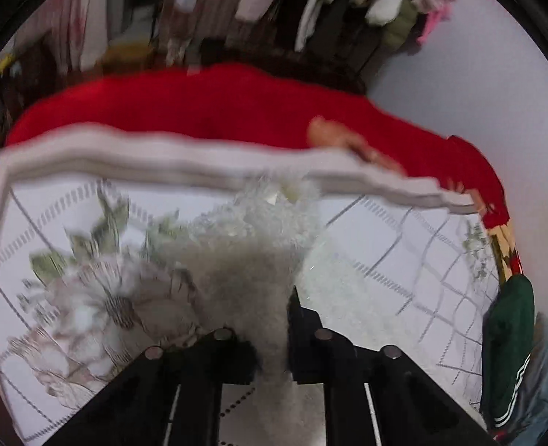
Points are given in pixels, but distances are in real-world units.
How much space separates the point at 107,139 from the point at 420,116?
141.0 centimetres

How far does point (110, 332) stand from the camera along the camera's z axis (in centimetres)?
10.0

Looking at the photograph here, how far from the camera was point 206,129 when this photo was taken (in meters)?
0.19

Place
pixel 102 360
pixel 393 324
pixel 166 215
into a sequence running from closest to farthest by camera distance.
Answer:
pixel 102 360
pixel 166 215
pixel 393 324

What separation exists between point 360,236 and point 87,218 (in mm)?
240

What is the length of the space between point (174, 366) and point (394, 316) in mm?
220

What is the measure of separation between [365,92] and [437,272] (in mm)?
1512

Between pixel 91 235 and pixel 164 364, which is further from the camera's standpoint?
pixel 91 235

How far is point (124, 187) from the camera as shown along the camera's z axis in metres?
0.14

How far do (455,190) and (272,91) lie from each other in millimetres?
455

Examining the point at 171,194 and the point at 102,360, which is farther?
the point at 171,194

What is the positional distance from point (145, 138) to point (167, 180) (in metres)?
0.05

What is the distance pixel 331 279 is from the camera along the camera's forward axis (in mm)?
187

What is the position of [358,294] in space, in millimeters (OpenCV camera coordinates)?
(80, 66, 191)

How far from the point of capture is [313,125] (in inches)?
9.67

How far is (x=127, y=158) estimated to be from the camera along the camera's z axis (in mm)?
142

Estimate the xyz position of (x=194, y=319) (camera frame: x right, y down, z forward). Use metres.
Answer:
(-0.052, 0.062, 0.129)

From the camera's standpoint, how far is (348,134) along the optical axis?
267 mm

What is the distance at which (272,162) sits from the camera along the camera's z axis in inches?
7.83

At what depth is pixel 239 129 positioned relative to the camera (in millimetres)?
201

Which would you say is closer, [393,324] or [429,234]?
[393,324]

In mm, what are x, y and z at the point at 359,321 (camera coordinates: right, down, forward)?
(79, 90, 181)

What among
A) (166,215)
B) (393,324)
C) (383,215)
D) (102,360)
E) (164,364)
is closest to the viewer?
(164,364)
